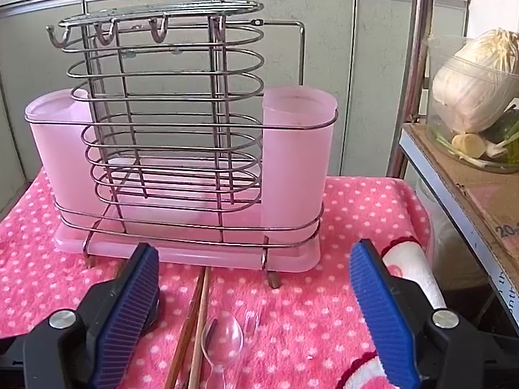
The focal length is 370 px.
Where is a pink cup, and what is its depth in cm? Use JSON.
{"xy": [294, 156], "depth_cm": 27.5}
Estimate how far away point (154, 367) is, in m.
0.245
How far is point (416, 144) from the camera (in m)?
0.540
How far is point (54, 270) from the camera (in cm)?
32.8
